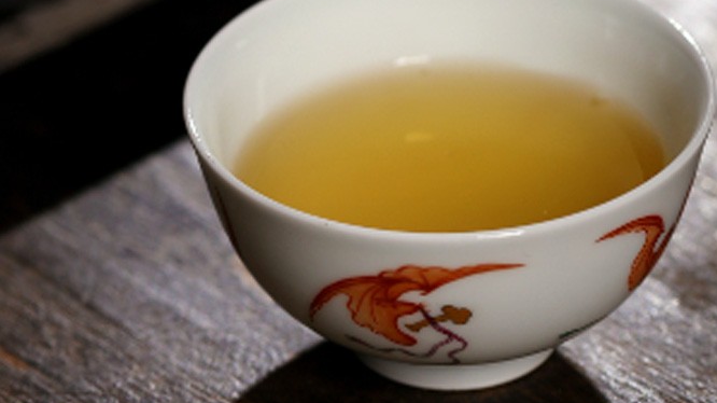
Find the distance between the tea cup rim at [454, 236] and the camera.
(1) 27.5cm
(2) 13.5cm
(1) 27.5cm
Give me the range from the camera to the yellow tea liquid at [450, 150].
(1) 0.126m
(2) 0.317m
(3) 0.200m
(2) 0.317m
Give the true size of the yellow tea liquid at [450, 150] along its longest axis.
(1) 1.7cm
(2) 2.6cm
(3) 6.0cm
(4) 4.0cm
(3) 6.0cm
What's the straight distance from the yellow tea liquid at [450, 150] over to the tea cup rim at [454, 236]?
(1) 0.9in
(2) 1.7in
(2) 1.7in
